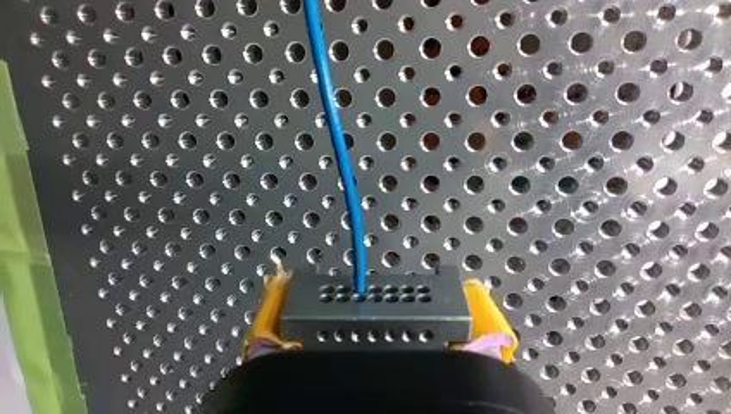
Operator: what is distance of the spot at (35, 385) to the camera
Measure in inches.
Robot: 13.6 in
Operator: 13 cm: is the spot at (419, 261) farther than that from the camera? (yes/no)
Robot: yes
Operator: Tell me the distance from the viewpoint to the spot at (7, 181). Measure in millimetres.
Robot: 288 mm
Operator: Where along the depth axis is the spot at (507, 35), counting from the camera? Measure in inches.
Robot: 8.4 in
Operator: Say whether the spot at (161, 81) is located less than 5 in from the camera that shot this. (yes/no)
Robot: no
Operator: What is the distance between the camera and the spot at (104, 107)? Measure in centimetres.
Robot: 26.1 cm
